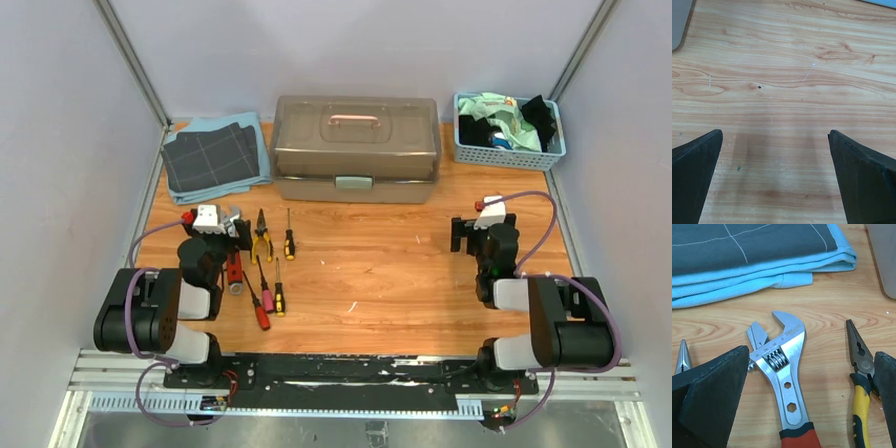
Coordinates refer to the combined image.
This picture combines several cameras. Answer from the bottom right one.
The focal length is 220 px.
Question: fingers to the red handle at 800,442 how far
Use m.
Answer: 0.078 m

